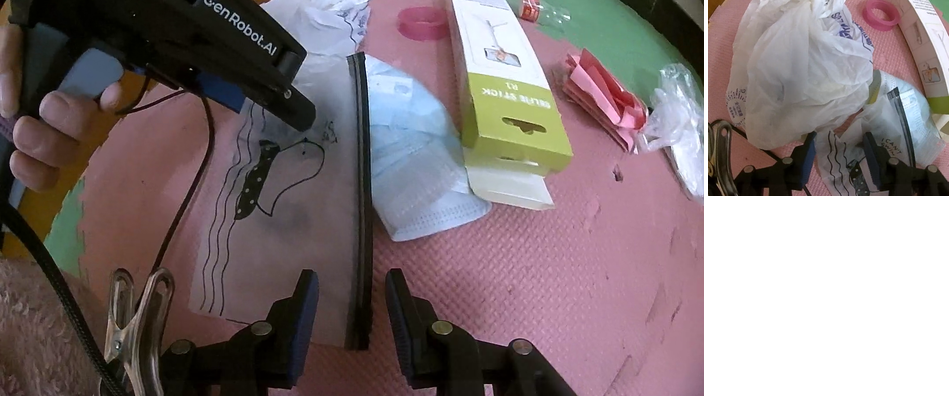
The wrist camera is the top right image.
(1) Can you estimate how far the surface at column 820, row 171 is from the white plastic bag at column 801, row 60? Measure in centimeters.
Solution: 10.8
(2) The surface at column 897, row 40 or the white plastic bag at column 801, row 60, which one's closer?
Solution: white plastic bag at column 801, row 60
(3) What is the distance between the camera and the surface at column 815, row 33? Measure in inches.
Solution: 3.3
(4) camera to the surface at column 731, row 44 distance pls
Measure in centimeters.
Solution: 13.1
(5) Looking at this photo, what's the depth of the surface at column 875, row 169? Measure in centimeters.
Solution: 7.6
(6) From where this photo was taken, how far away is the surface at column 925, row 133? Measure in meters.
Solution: 0.116
